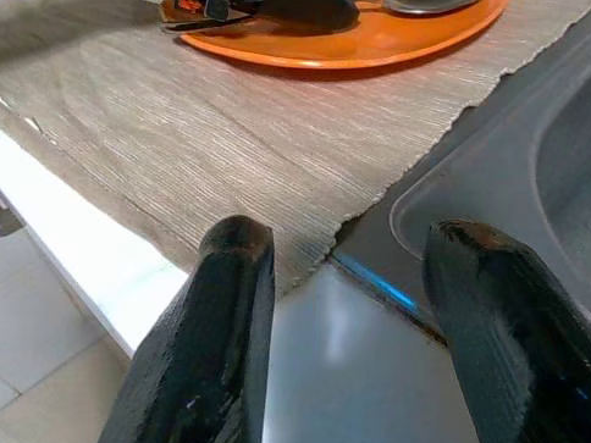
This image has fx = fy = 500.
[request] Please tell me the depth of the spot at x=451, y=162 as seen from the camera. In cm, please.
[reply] It's 20.1 centimeters away.
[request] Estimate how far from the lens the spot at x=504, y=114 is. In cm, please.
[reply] Close to 22.1 centimeters.
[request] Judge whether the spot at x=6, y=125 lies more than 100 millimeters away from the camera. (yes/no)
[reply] Yes.
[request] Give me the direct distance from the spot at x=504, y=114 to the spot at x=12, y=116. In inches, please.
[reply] approx 9.5 inches
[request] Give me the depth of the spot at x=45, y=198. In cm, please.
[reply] 21.1 centimeters, roughly.
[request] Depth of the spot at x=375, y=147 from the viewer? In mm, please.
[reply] About 206 millimeters from the camera.
